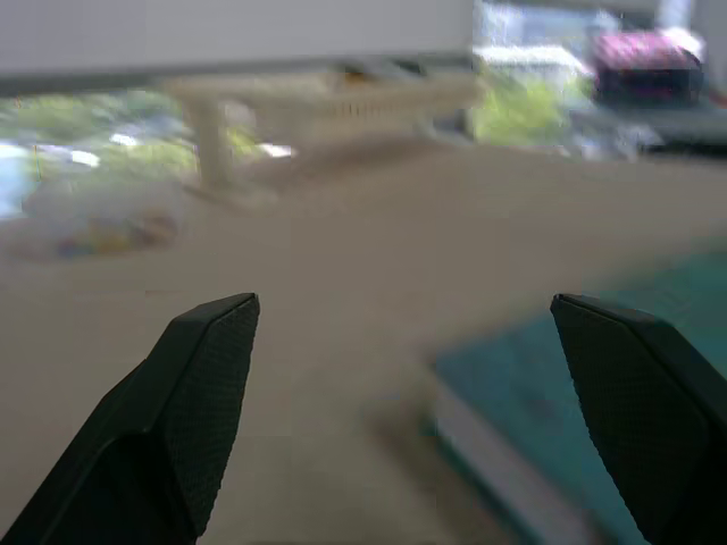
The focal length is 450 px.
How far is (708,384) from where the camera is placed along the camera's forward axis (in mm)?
63

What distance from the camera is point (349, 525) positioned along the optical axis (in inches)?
4.83

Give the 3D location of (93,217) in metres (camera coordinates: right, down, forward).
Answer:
(-0.190, -0.040, 0.313)

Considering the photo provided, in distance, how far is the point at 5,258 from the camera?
0.948 feet

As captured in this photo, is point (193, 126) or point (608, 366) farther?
point (193, 126)

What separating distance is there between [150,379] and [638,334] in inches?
3.06

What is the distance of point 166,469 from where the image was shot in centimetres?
6.1

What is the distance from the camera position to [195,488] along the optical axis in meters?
0.067

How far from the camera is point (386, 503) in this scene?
0.426 ft

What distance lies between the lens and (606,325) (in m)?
0.082

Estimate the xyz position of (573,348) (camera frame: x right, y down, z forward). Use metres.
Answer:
(0.044, 0.016, 0.094)

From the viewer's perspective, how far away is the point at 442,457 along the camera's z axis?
144 millimetres

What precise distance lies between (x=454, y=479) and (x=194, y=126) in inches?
15.88

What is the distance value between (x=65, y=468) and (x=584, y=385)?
0.088 meters

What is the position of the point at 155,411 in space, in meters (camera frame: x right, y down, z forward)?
(-0.028, 0.019, 0.060)

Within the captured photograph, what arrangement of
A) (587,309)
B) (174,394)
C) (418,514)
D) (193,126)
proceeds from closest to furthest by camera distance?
(174,394)
(587,309)
(418,514)
(193,126)

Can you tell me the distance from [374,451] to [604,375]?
8.7cm

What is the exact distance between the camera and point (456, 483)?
0.135m

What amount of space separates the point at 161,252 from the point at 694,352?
292mm

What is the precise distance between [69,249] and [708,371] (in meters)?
0.344

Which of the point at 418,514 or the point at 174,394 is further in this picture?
the point at 418,514

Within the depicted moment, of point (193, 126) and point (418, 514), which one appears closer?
point (418, 514)

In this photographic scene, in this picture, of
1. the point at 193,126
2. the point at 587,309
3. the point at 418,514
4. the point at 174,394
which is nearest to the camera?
the point at 174,394
